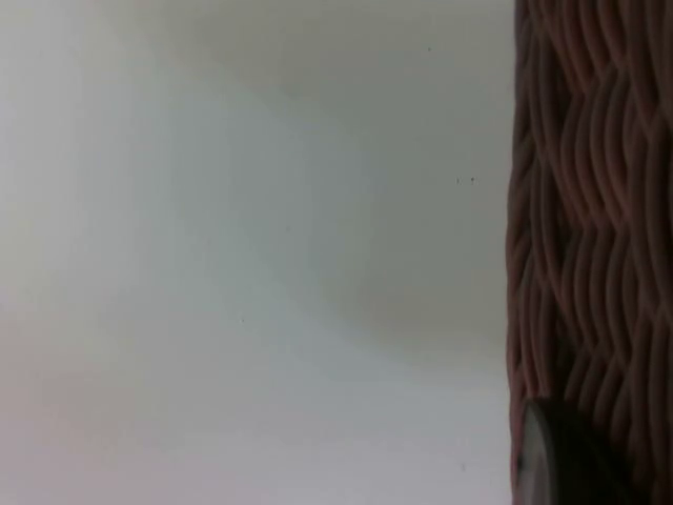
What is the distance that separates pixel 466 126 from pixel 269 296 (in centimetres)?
11.9

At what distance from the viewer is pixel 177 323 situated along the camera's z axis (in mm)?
282

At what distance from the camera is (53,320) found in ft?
0.904

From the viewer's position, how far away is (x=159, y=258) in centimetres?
28.1

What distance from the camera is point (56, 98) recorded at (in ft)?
0.907

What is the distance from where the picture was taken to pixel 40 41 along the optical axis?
276mm

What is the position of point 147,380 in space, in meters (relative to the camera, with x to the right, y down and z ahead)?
(-0.083, 0.050, 0.281)

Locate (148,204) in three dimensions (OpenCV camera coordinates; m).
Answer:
(-0.083, -0.026, 0.281)

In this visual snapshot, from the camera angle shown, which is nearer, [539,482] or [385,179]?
[539,482]

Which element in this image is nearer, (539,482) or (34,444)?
(539,482)

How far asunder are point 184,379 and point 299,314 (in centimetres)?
5.7

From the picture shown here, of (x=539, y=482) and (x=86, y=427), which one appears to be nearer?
(x=539, y=482)

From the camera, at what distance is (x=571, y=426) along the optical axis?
0.126 meters

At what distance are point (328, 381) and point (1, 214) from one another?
15.6cm

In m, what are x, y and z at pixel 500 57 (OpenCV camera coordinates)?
(0.073, -0.095, 0.300)

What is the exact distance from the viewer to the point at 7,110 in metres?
0.274

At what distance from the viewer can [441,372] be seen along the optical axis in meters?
0.295

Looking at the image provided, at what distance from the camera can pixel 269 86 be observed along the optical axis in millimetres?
287

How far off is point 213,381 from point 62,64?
0.150 metres

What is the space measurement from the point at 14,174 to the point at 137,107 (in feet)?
0.191
